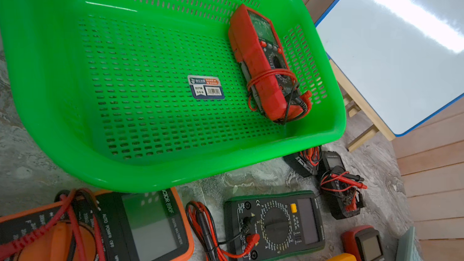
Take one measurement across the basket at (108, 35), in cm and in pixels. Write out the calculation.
True span ≈ 35.9 cm
Opposite edges: (10, 80), (335, 80)
Span in pixels = 335 − 10 = 325 px
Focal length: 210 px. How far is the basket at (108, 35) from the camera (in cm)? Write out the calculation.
Distance = focal length × true span / span in pixels = 210 × 35.9 / 325 = 23.2 cm
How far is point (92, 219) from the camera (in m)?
0.158
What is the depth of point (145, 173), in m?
0.136
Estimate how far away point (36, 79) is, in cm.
12.0
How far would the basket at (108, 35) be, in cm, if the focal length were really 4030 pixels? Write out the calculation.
Distance = focal length × true span / span in pixels = 4030 × 35.9 / 325 = 445.2 cm
